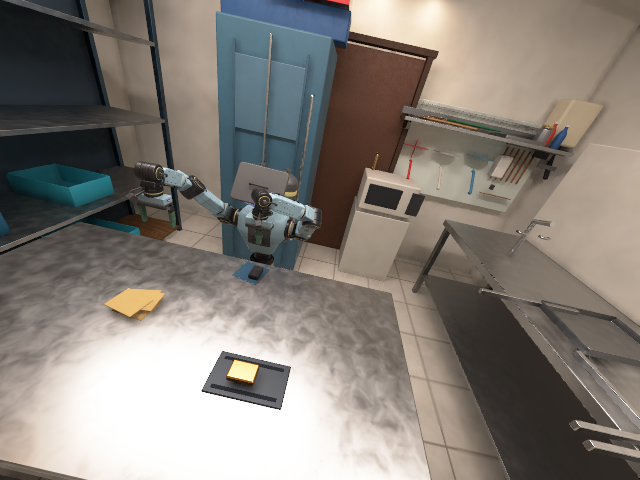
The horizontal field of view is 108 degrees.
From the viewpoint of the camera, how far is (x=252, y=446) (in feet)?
1.962

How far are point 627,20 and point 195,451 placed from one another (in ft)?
12.618

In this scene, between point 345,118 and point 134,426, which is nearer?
point 134,426

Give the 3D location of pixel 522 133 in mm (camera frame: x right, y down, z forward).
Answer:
(1899, -999, 2173)

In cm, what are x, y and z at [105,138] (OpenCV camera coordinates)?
(-211.3, -100.0, 228.3)

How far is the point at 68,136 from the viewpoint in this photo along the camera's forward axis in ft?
6.474

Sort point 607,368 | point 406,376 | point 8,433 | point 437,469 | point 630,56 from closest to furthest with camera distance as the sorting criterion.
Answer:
point 8,433
point 406,376
point 607,368
point 437,469
point 630,56

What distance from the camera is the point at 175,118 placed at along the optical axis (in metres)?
2.659

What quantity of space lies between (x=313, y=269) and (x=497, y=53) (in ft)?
8.713

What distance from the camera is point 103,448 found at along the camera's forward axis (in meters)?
0.544

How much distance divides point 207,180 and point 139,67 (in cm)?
127.0

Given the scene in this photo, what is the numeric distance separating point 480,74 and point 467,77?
0.360 feet

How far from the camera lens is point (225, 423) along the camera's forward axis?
2.058 ft

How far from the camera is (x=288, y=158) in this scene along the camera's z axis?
6.392 ft

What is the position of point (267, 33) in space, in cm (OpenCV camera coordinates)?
(-35.3, -138.7, 155.7)

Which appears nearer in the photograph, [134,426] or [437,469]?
[134,426]

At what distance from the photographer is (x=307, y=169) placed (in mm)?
1975

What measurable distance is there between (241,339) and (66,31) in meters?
2.777

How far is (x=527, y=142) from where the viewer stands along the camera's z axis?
2.023m

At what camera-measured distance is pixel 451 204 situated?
2776 millimetres

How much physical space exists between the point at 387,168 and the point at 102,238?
7.831 ft

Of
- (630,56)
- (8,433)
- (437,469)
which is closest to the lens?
(8,433)

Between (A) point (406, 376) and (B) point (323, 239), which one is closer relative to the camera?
(A) point (406, 376)
